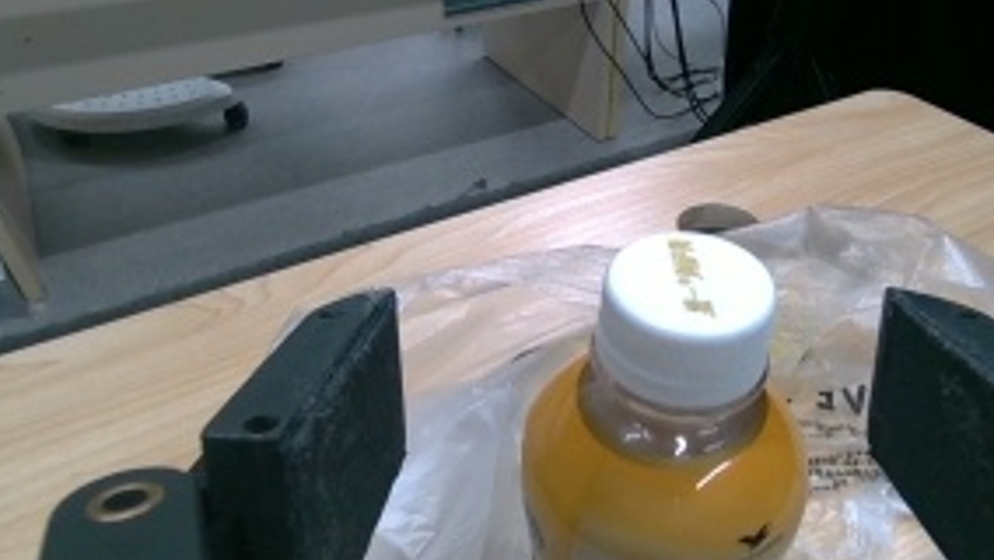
The true width of the white cap is 2.7 centimetres.
The distance separating the white cap located at x=687, y=288 and the bottle located at x=663, y=446 is roughly 2.9 centimetres.
